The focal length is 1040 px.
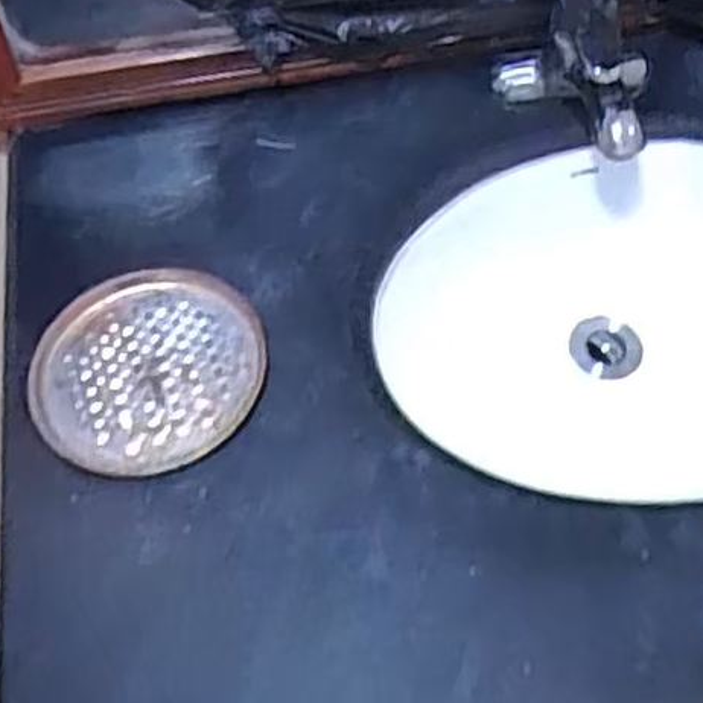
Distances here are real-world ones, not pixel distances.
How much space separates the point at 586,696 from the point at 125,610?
0.262m

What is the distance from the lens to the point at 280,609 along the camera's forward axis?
0.619 meters

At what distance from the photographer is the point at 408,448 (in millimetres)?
659

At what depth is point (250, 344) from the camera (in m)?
0.696

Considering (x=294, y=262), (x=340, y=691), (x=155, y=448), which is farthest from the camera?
(x=294, y=262)

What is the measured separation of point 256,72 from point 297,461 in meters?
0.315

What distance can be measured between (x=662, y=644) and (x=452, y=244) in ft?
1.299

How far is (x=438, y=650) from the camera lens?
600 millimetres

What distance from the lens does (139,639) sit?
0.624 metres

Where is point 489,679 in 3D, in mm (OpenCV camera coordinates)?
(77, 176, 591)

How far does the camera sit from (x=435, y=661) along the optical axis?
598mm

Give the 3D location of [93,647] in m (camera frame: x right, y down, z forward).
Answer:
(-0.141, 0.161, 0.623)

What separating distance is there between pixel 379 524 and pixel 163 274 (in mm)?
227

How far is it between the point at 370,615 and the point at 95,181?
38.7 cm

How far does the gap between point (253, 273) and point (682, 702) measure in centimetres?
37.8

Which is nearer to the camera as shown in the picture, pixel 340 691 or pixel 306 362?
pixel 340 691

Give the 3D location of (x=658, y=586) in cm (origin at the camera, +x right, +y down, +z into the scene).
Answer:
(17.7, 13.3, 60.6)

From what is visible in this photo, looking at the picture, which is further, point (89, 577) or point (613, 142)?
point (613, 142)

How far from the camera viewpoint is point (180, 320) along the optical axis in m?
0.706

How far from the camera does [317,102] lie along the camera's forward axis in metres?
0.808

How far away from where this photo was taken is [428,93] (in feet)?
2.673

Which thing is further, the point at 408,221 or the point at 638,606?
the point at 408,221

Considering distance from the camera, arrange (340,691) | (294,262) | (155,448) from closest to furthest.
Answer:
(340,691), (155,448), (294,262)
